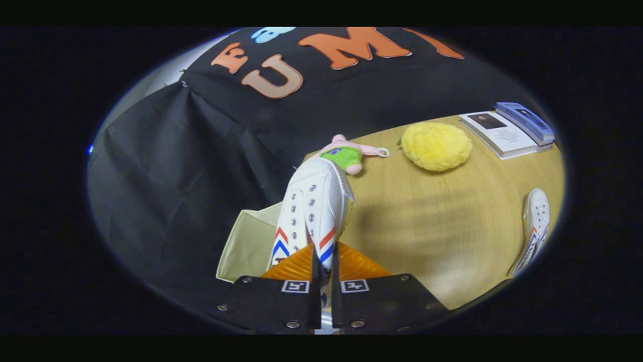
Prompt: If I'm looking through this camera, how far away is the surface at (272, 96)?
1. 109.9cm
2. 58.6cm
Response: 2

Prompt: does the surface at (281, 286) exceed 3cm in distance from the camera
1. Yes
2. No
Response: 1

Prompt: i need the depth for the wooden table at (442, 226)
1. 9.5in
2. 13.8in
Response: 1

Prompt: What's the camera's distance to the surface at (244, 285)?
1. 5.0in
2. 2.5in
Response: 2

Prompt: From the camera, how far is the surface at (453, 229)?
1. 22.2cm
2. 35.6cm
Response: 1

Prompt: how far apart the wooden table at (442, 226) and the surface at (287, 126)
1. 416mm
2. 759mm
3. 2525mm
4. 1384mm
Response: 2

